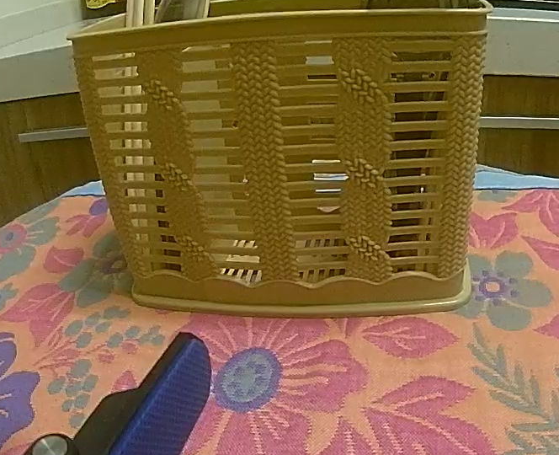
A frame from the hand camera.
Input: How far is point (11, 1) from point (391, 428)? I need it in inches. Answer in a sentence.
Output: In the real scene, point (11, 1) and point (391, 428) are separated by 31.6 in, point to point.
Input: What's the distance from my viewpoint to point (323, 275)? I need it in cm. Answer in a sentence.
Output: Point (323, 275) is at a depth of 24.9 cm.
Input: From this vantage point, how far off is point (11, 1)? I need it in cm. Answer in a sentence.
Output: Point (11, 1) appears at a camera distance of 67.9 cm.
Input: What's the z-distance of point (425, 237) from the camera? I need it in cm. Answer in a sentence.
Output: Along the camera's viewing axis, point (425, 237) is 23.2 cm out.
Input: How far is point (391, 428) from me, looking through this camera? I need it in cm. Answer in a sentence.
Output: Point (391, 428) appears at a camera distance of 19.2 cm.
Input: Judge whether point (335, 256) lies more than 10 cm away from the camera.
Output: Yep.
